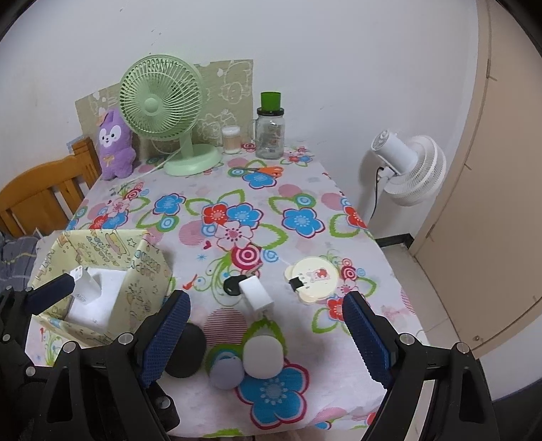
- Looking at this photo, what's the depth of the floral worktop located at (296,190)? Answer in a sentence.
- The z-distance from the camera to the floral worktop located at (296,190) is 48.9 cm.
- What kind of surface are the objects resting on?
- A table with a floral cover
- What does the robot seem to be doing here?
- Sorting or picking up small tabletop items
- Identify the one closer to the camera: the spot at (87,151) or the spot located at (256,294). Answer in a sentence.
- Depth-wise, of the spot at (87,151) and the spot located at (256,294), the nearer is the spot located at (256,294).
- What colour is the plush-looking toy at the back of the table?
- The toy is purple.
- Verify: the spot located at (314,279) has smaller depth from the camera than the spot at (290,405).
- no
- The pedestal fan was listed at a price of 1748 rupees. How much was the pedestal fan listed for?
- 1748 rupees
